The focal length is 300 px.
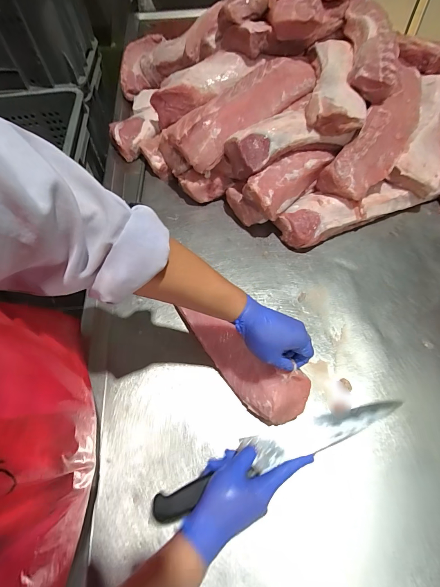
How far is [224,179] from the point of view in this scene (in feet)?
2.502

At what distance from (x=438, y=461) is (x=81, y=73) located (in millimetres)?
1139

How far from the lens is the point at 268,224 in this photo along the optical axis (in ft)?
2.405

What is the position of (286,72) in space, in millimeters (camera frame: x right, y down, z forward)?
(171, -565, 761)

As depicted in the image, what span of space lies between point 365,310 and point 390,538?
1.197 feet

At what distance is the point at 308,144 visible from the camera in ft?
2.288

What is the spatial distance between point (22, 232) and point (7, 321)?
0.257ft

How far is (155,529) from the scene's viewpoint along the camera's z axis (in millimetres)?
417

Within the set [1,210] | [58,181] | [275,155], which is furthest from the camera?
[275,155]

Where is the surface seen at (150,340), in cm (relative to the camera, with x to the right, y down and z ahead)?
(-13.3, 9.1, 57.1)

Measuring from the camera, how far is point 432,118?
2.427 ft

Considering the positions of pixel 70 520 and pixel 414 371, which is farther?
pixel 414 371

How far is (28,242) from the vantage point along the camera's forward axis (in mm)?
268

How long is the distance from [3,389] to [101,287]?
0.134 m

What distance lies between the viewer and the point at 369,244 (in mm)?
708

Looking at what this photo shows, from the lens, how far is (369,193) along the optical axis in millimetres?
714

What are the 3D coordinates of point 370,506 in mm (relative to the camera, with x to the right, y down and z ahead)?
(217, 307, 428)

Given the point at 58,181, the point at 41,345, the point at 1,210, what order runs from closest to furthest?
the point at 1,210 → the point at 58,181 → the point at 41,345

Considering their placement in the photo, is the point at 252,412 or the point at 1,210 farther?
the point at 252,412

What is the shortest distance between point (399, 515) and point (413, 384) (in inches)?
7.94

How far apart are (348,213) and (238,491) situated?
597 millimetres

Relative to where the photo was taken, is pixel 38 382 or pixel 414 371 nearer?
pixel 38 382

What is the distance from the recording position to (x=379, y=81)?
0.668 meters
